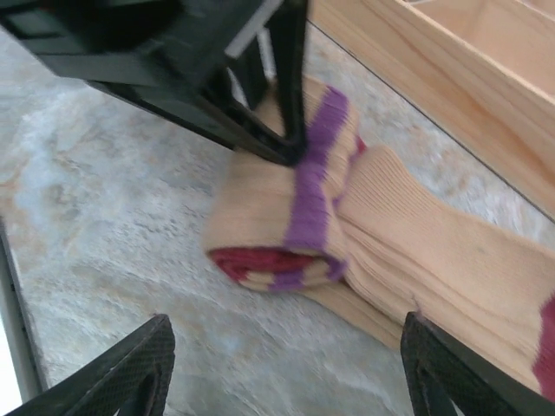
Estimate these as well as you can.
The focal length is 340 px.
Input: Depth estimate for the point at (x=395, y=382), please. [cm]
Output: About 12.8cm.
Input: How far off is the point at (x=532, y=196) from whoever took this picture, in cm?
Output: About 19.6cm.
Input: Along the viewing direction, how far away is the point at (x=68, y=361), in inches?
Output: About 4.5in.
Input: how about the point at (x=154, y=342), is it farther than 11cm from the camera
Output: No.
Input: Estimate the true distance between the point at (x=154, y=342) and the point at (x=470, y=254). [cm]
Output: About 14.0cm.
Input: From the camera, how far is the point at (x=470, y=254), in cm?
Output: About 15.6cm.
